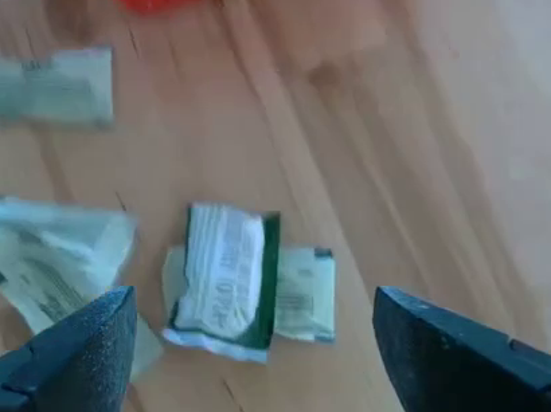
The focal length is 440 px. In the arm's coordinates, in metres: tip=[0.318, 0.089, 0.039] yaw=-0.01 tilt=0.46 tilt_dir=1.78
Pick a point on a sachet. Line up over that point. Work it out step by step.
Sachet: at (227, 277)
Where the gripper would land: (262, 294)
Offset right in the picture ≈ -0.011 m
Offset up in the picture ≈ 0.006 m
Picture right, in the arm's axes = (cos(yaw), sin(yaw)) = (cos(-0.01), sin(-0.01)) = (1.000, -0.010)
Picture up, in the arm's axes = (-sin(yaw), cos(yaw)) = (0.010, 1.000)
Move = offset right × picture right + offset up × picture up = -0.011 × (1.000, -0.010) + 0.006 × (0.010, 1.000) = (-0.011, 0.006) m
New position = tip + move = (0.318, 0.089) + (-0.011, 0.006) = (0.307, 0.095) m
Length of the move = √((-0.011)² + 0.006²) = 0.013 m
Lined up to begin with (within 0.02 m)? 0.013 < 0.02, so yes
